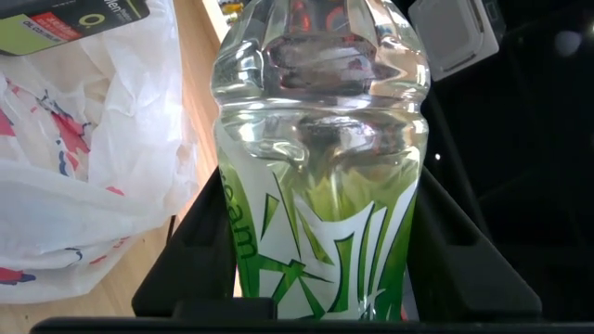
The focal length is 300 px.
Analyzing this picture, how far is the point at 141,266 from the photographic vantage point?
0.897ft

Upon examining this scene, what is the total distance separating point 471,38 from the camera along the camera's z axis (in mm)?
2163

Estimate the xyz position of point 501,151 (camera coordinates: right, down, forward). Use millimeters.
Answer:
(1974, -144, 2918)

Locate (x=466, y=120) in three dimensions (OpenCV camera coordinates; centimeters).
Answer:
(170.4, -46.7, 304.6)

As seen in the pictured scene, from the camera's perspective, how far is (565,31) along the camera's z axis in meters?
2.350

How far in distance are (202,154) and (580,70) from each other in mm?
3112

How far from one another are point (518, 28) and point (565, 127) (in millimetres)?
921

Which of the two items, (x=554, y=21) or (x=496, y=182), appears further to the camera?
(x=496, y=182)

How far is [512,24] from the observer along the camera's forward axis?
2.547m

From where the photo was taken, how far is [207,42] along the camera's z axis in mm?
475

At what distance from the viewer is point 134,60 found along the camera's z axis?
0.288 metres

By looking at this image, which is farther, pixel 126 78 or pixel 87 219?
pixel 126 78

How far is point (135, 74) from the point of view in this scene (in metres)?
0.289

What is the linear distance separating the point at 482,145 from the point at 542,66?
0.824m

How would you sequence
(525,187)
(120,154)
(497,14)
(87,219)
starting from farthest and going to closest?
1. (525,187)
2. (497,14)
3. (120,154)
4. (87,219)

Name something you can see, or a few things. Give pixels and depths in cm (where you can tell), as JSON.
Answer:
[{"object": "bottle", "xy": [319, 139]}, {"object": "crumpled bag", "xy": [75, 186], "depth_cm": 16.1}]

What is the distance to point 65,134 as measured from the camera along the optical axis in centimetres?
22.7

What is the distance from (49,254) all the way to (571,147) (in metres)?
3.419
